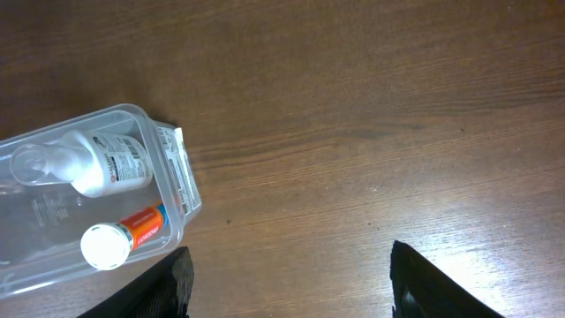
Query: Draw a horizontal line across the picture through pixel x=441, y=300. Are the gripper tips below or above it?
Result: Above
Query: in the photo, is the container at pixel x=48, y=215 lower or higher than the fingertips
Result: Higher
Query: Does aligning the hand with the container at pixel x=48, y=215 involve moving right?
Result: No
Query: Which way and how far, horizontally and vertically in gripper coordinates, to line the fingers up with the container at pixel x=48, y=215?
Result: Left by 292 mm, down by 141 mm
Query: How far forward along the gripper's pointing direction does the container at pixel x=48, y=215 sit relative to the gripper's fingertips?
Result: About 219 mm
